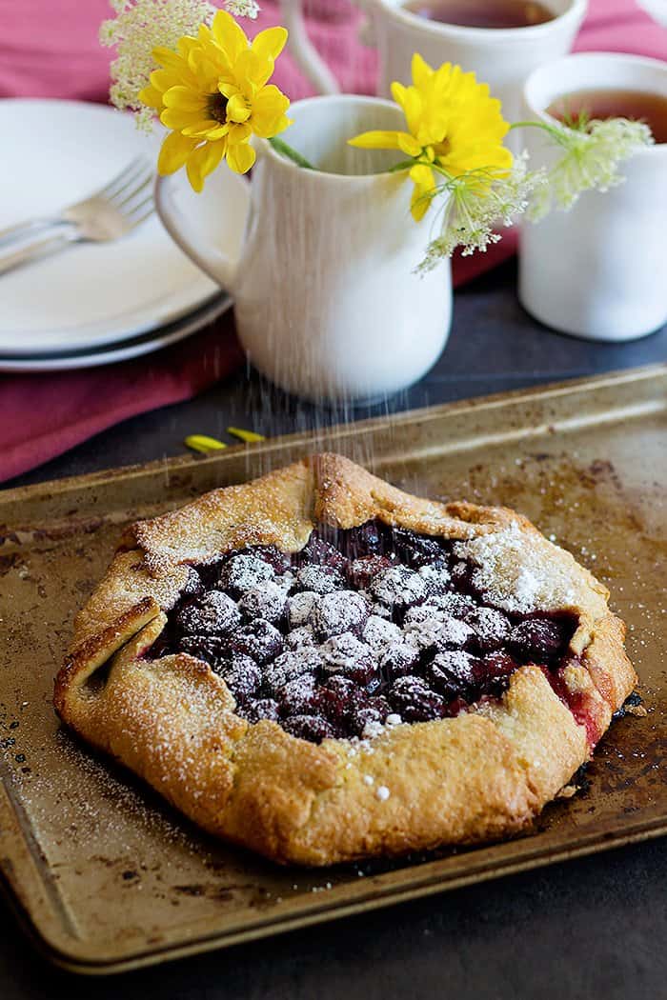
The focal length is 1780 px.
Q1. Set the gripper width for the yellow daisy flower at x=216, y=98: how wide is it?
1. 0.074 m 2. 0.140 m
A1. 1

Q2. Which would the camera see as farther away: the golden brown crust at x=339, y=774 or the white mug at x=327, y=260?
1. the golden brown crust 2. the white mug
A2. 2

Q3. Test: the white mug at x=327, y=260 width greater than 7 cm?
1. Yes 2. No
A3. 1

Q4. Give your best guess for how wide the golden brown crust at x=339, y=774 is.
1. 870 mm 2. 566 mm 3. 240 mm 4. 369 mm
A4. 3

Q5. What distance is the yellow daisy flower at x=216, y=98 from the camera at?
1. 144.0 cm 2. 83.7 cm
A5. 2

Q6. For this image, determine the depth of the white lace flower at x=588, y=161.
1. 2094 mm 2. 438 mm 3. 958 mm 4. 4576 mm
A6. 3

